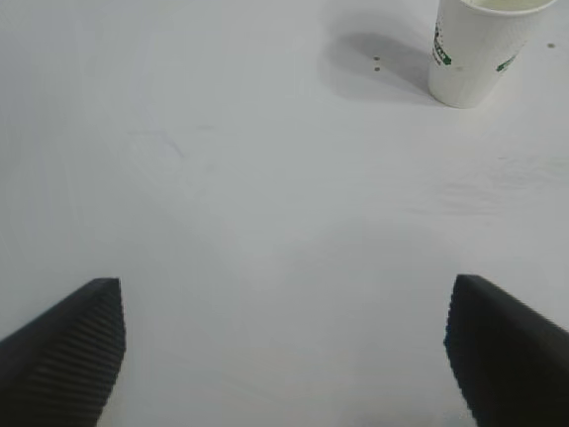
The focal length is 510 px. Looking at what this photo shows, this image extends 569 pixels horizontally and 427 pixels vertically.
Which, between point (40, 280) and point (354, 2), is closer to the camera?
point (40, 280)

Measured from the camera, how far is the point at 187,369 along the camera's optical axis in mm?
343

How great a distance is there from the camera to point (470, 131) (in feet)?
1.419

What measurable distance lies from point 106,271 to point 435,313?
239 millimetres

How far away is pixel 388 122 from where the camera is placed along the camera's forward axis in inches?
17.45

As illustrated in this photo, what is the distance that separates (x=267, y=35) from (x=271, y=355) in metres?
0.321

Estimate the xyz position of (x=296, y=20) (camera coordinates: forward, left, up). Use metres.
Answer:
(0.521, -0.012, 0.200)

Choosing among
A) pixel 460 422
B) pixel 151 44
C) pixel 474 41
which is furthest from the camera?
pixel 151 44

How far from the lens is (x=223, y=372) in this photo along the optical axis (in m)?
0.341

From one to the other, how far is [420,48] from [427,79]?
4.2 cm

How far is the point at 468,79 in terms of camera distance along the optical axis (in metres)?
0.414

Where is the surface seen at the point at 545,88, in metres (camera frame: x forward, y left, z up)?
(0.453, -0.234, 0.112)

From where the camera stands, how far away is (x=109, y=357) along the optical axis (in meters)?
0.115

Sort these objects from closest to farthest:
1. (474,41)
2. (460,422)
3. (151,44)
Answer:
1. (460,422)
2. (474,41)
3. (151,44)

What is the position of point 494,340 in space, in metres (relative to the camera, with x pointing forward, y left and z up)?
(0.102, -0.042, -0.025)

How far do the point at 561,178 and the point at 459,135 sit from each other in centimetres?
8.5

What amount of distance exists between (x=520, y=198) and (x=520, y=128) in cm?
7.2

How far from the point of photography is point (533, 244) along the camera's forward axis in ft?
1.231

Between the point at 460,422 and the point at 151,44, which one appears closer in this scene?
the point at 460,422

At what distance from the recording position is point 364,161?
42.2cm

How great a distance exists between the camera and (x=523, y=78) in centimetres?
46.0

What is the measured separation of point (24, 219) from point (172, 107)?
15.6 cm

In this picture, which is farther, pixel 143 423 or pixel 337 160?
pixel 337 160
